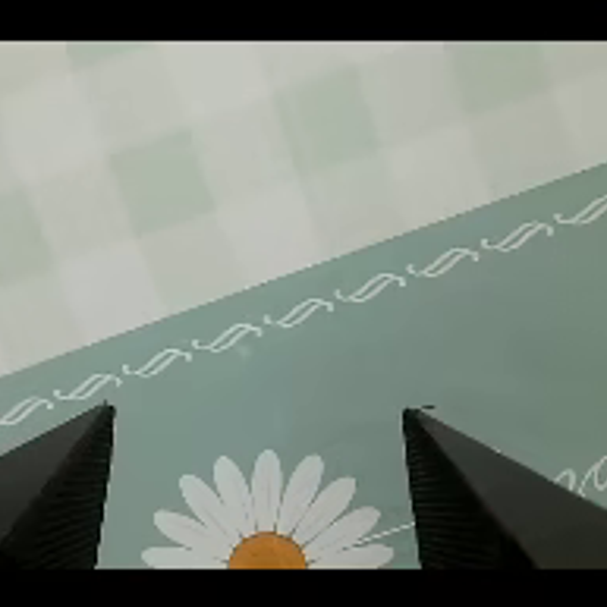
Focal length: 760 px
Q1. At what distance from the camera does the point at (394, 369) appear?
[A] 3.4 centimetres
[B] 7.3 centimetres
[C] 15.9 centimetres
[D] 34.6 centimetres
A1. D

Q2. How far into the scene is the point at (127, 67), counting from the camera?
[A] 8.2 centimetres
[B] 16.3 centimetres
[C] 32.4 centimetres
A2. C

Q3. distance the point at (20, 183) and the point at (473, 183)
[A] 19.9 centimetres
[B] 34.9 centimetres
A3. A

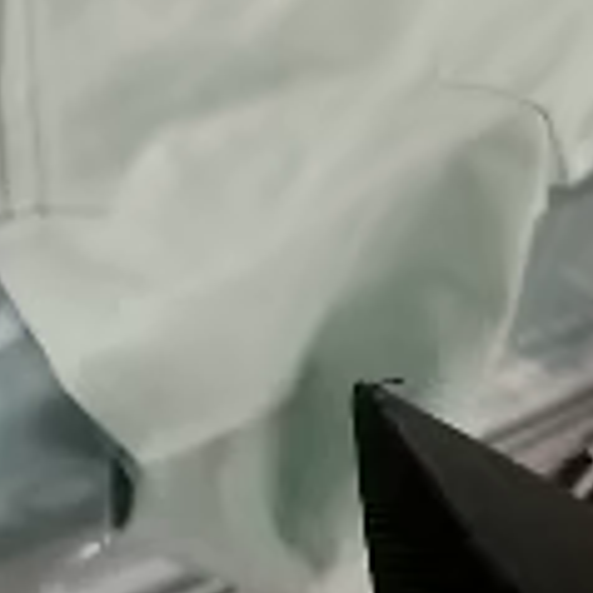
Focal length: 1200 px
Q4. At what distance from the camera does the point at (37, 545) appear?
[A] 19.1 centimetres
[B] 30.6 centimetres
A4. B

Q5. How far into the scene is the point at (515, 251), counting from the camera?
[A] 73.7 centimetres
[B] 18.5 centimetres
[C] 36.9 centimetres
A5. C

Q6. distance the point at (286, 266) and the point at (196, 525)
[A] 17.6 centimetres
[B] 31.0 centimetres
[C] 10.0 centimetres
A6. C

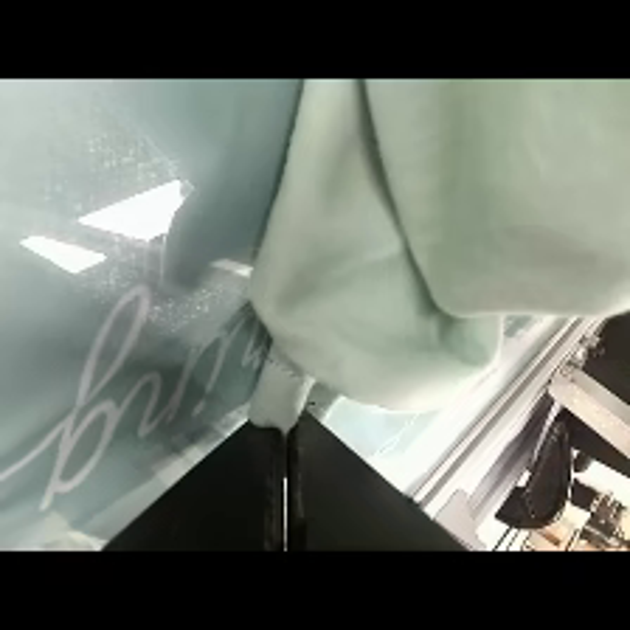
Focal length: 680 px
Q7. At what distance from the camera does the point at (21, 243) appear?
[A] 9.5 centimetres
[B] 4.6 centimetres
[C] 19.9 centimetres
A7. A

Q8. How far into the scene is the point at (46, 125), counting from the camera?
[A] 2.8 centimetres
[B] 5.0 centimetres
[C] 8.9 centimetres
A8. C

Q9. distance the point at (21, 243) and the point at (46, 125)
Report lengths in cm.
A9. 1.7 centimetres

